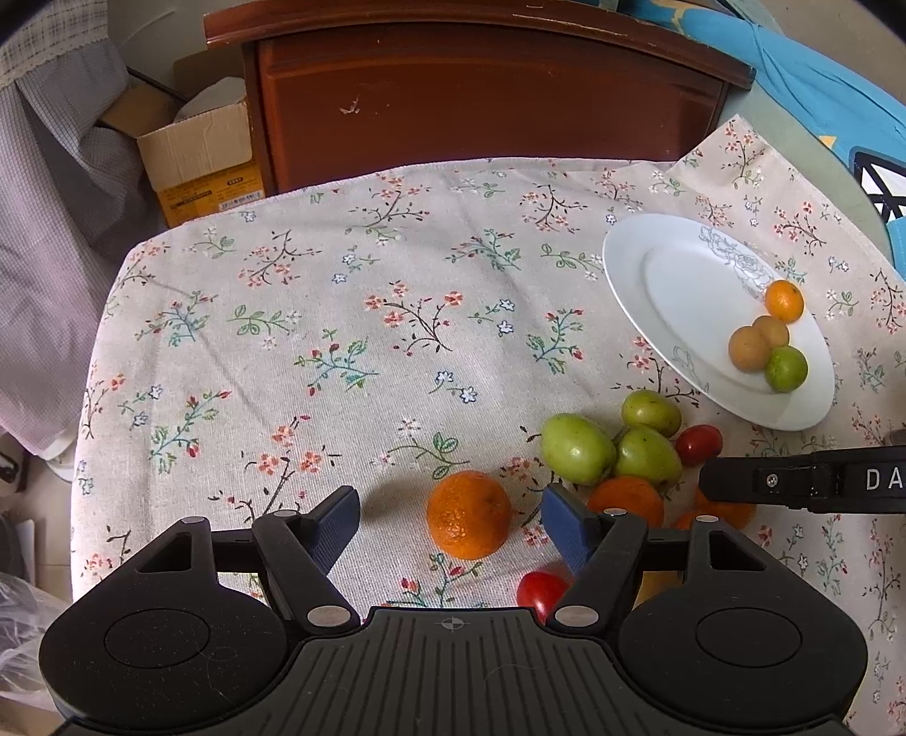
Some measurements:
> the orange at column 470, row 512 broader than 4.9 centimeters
No.
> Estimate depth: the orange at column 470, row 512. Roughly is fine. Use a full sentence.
The orange at column 470, row 512 is at a depth of 14 centimeters.
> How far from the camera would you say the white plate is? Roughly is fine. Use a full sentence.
The white plate appears at a camera distance of 27 centimeters.
